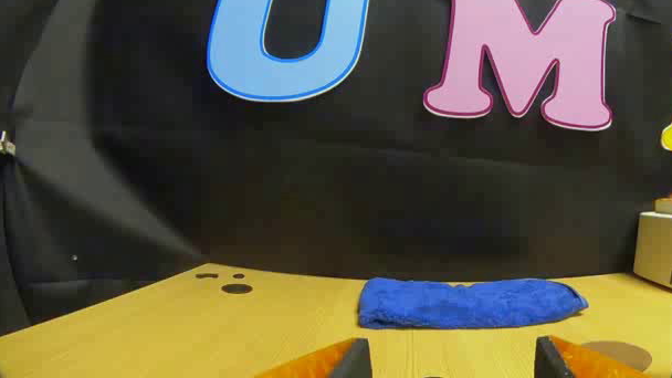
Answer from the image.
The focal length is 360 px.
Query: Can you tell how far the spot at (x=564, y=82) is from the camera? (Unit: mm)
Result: 486 millimeters
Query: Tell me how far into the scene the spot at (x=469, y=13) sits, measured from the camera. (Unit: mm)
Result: 509 millimeters
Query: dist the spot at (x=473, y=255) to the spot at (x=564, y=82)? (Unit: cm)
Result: 38.7 centimeters
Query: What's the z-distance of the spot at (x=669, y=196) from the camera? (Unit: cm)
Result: 45.1 centimeters
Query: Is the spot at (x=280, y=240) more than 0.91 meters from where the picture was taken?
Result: no
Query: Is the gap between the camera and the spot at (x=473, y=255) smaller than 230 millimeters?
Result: no
